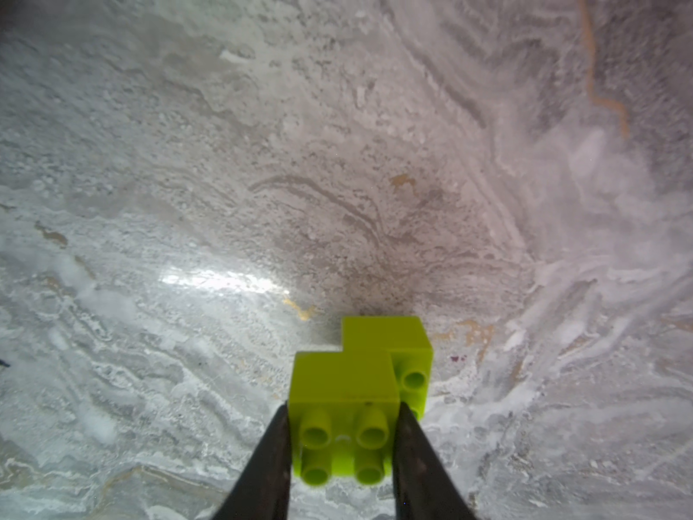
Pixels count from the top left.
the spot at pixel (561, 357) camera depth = 5 inches.
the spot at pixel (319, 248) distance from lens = 5 inches.
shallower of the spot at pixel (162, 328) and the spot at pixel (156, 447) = The spot at pixel (162, 328).
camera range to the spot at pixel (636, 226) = 5 inches.
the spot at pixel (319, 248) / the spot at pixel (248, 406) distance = 3 inches.
